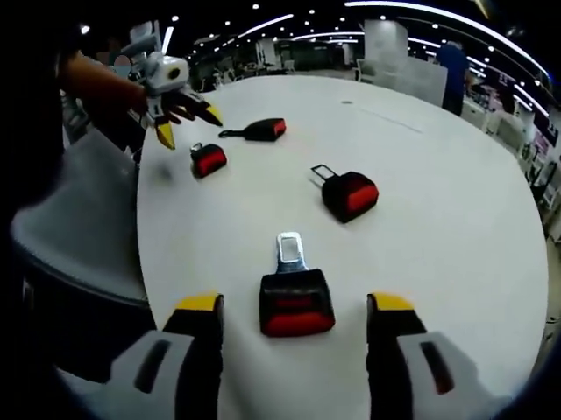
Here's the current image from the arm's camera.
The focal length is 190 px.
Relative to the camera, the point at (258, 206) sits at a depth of 21.2 cm.
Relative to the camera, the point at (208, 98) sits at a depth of 90.1 cm.
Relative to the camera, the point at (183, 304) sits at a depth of 8.4 cm.
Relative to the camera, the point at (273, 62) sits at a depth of 430.3 cm.
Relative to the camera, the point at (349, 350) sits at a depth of 10.4 cm.
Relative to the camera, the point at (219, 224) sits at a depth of 19.8 cm.
